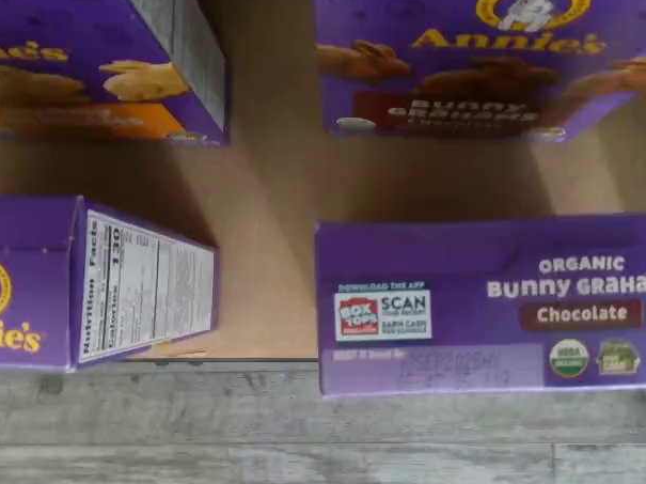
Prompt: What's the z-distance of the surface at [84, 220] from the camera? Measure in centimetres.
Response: The camera is 17.4 centimetres from the surface at [84, 220].

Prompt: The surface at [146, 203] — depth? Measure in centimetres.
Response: 37.1 centimetres, roughly.

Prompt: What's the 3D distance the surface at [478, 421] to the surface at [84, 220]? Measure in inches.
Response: roughly 12.9 inches

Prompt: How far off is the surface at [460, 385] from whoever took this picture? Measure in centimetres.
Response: 16.5 centimetres.

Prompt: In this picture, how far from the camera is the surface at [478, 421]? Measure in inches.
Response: 16.8 inches or so.

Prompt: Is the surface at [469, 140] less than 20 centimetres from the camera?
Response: No.

